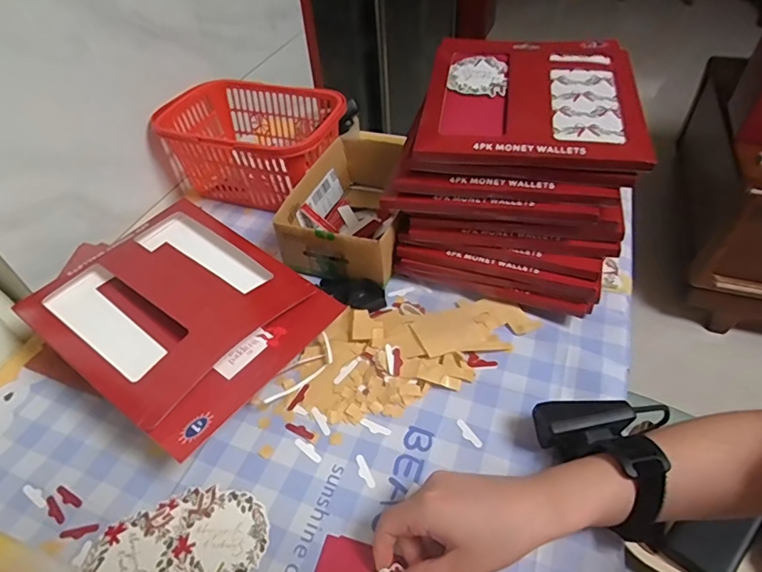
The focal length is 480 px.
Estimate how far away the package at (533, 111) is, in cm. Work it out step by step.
Edge pixels: (415, 134), (652, 145)
Real span ≈ 23.2 cm
Span in pixels = √((652 - 415)² + (145 - 134)²) = 237 px
Distance from the camera = focal length × real span / span in pixels = 480 × 23.2 / 237 = 47.0 cm
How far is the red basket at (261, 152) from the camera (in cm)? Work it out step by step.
Edge pixels: (150, 117), (339, 135)
Real span ≈ 25.0 cm
Span in pixels = √((339 - 150)² + (135 - 117)²) = 190 px
Distance from the camera = focal length × real span / span in pixels = 480 × 25.0 / 190 = 63.2 cm
